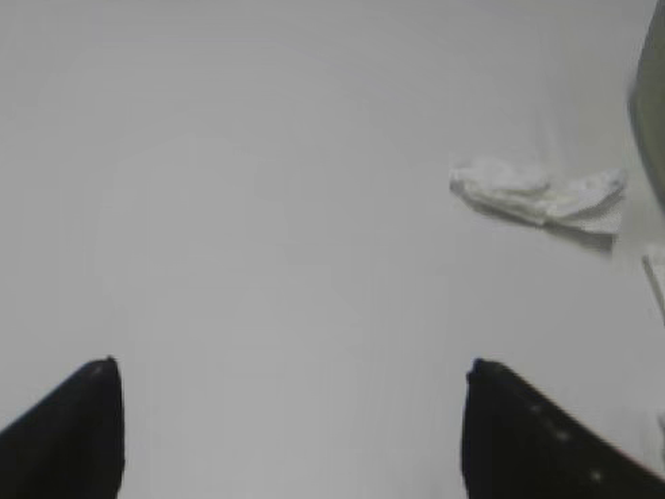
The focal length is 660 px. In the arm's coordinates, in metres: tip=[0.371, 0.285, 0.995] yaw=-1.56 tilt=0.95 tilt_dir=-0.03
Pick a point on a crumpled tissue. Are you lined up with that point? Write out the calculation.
Crumpled tissue: at (539, 191)
Going straight down, the gripper lands: below the image
Offset right in the image ≈ 0.170 m
Offset up in the image ≈ 0.218 m
Image right, in the arm's axes = (cos(yaw), sin(yaw)) = (cos(-1.56), sin(-1.56)) = (0.011, -1.000)
Image up, in the arm's axes = (-sin(yaw), cos(yaw)) = (1.000, 0.011)
Move = offset right * image right + offset up * image up = 0.170 * (0.011, -1.000) + 0.218 * (1.000, 0.011) = (0.220, -0.168) m
New position = tip + move = (0.371, 0.285) + (0.220, -0.168) = (0.591, 0.117) m
Distance to move = sqrt(0.220^2 + (-0.168)^2) = 0.277 m
Lined up (within 0.02 m)? 0.277 >= 0.02, so no
